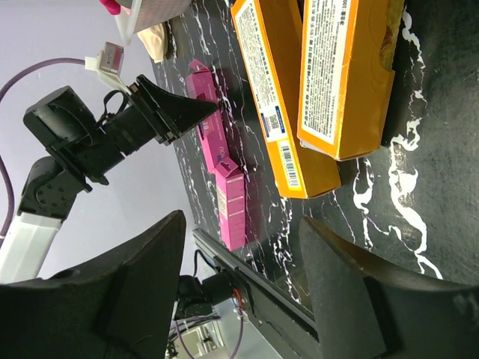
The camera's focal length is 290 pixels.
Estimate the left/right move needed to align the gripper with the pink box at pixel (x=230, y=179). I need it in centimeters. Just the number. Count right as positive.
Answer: -1.6
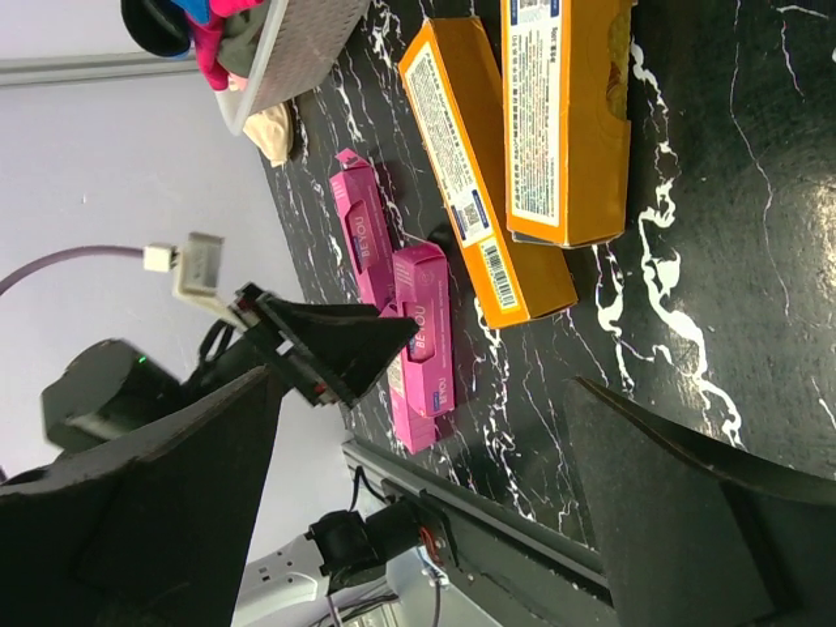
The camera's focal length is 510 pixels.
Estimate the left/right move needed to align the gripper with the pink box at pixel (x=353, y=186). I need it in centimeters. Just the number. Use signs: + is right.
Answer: -6.5
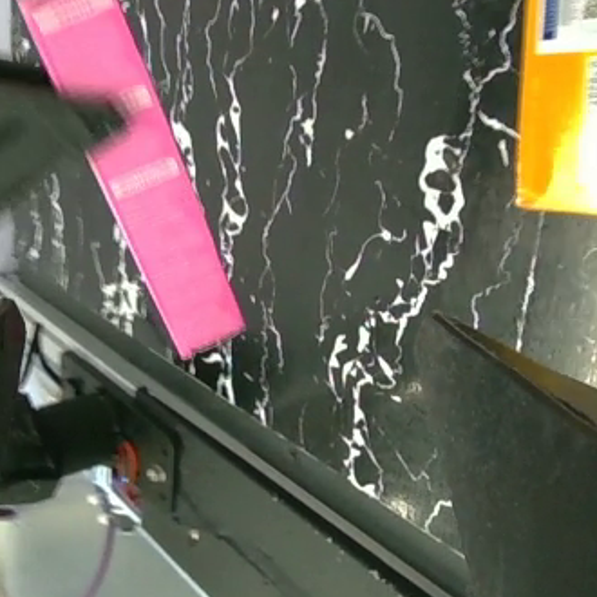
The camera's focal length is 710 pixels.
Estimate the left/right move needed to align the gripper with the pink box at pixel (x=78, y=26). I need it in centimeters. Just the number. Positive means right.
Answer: -4.7
